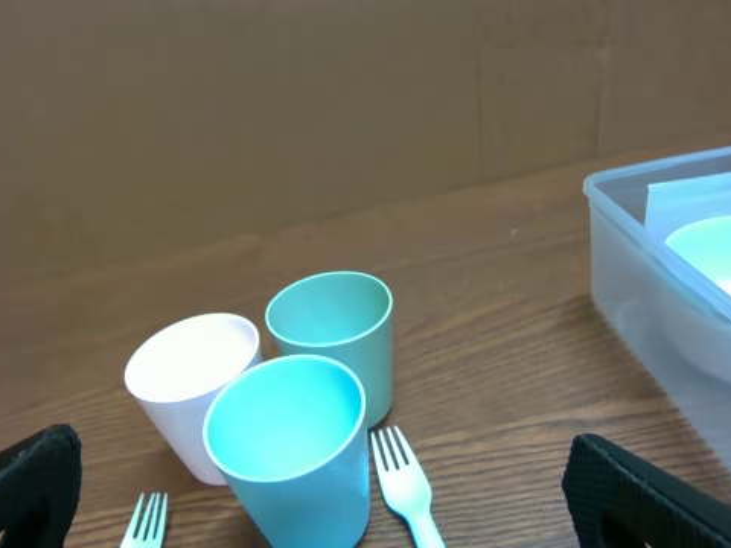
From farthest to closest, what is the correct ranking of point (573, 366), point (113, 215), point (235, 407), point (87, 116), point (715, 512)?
point (113, 215) → point (87, 116) → point (573, 366) → point (235, 407) → point (715, 512)

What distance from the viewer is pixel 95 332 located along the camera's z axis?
1.519 feet

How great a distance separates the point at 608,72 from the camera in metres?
0.59

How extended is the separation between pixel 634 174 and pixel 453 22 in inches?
11.35

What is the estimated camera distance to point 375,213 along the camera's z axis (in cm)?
60.3

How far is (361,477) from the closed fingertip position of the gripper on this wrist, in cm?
14.6

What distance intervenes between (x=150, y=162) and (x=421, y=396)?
0.41 metres

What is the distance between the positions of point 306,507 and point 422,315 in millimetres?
228

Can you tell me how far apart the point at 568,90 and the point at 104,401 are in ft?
1.91

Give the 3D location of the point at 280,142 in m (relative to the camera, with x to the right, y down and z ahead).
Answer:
(-0.097, -0.150, 0.559)

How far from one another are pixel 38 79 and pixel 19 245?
20.1 cm

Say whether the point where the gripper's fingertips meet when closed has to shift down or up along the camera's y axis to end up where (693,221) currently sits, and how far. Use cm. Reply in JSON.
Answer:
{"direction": "up", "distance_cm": 7.1}

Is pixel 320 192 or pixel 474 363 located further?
pixel 320 192

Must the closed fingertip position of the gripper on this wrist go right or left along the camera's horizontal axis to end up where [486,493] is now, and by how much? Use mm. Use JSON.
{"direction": "right", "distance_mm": 72}

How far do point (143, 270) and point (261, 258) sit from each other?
148 millimetres

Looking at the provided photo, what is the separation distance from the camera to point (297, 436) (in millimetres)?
270

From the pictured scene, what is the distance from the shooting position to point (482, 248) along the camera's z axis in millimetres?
490

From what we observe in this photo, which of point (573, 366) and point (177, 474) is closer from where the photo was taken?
point (177, 474)

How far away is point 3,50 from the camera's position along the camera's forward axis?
46.4 cm

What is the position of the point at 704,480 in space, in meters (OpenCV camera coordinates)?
(0.169, 0.104, 0.259)

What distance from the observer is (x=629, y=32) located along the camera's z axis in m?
0.57

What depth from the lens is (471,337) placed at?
14.93 inches

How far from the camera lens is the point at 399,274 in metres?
0.47

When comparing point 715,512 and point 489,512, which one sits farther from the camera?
point 489,512

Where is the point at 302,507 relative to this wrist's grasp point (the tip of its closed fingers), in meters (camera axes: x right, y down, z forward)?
(-0.018, 0.063, 0.108)

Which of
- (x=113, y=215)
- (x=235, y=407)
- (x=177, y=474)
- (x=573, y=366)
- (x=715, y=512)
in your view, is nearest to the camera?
(x=715, y=512)

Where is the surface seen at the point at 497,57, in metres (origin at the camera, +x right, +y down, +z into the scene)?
(0.144, -0.239, 0.557)
